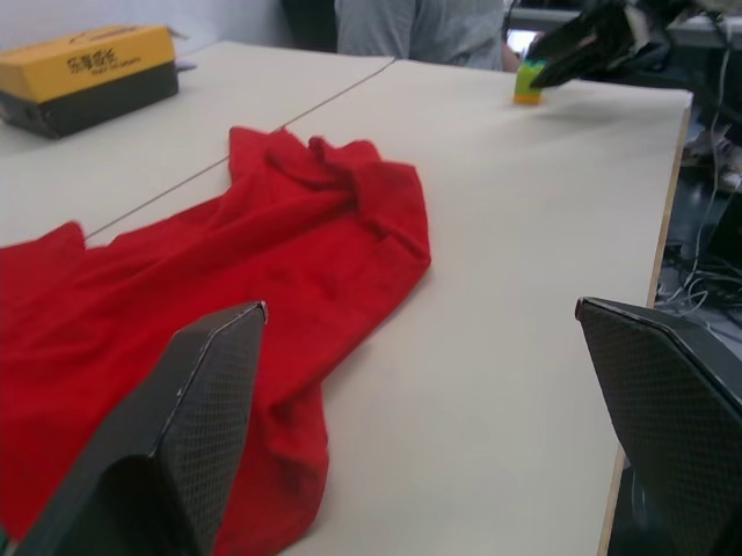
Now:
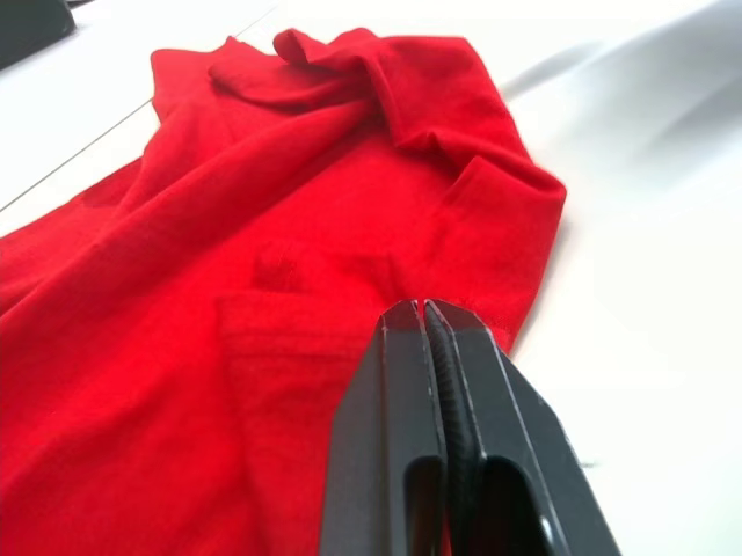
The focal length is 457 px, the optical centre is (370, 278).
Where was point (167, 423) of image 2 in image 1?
hidden
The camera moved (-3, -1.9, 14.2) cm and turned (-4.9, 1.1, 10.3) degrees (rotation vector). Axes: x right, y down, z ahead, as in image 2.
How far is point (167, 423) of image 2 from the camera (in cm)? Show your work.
Same point in image 1: hidden, so can't triangulate
Depth ≈ 10.8 cm
